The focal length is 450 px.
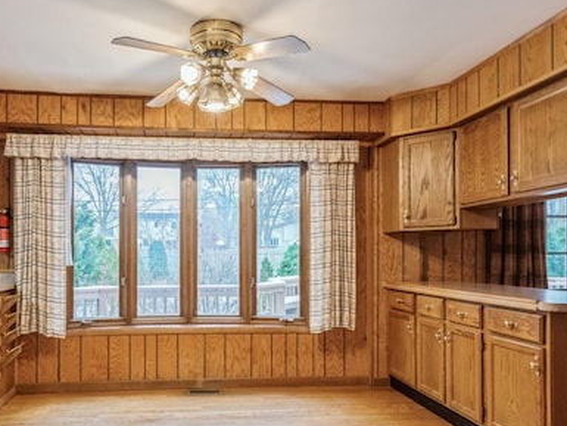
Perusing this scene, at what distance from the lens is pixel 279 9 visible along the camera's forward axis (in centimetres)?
231

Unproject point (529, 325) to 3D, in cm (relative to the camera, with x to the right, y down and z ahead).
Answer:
(126, 59, 255)

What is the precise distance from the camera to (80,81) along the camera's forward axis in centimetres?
307

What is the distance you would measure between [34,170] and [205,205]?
140 cm

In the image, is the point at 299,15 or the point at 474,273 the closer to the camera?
the point at 299,15

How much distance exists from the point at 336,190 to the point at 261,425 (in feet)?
6.29

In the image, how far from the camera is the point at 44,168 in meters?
3.28

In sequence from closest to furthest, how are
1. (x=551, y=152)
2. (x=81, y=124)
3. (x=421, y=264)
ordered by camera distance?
1. (x=551, y=152)
2. (x=81, y=124)
3. (x=421, y=264)

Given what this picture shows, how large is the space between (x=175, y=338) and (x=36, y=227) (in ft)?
4.69

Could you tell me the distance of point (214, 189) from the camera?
3.87 meters

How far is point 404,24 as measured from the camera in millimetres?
2585

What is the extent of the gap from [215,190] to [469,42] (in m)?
2.08

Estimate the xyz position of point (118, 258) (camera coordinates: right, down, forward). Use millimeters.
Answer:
(-1410, 389, 3652)

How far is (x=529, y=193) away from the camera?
2.97m

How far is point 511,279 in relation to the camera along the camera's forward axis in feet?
12.9

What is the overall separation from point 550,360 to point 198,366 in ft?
7.87

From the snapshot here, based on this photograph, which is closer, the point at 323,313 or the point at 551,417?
the point at 551,417

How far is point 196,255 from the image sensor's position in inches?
150

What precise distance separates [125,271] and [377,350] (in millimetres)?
2250

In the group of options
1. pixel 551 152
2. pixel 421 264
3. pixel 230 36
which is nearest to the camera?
pixel 230 36

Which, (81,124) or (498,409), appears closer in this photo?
(498,409)

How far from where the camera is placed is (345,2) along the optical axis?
231 cm

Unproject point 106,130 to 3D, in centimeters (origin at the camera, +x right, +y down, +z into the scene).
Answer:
(-138, -64, 337)
